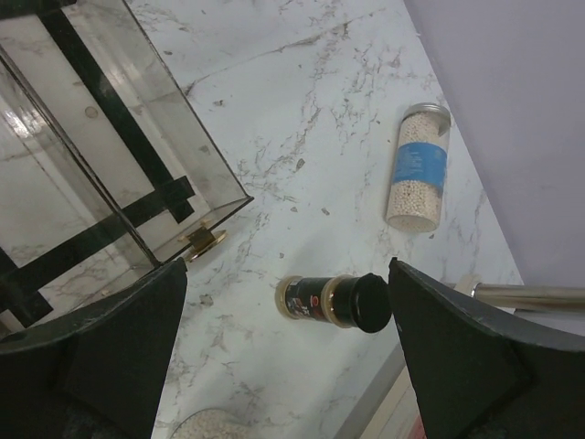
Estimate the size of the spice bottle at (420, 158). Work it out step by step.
Physical span ~ 15.6 cm
Edge pixels: (411, 232), (427, 104)
Span in the image = sqrt((427 - 411)**2 + (232 - 104)**2) = 129 px
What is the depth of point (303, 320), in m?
0.34
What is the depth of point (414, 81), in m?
0.50
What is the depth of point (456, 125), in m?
0.56
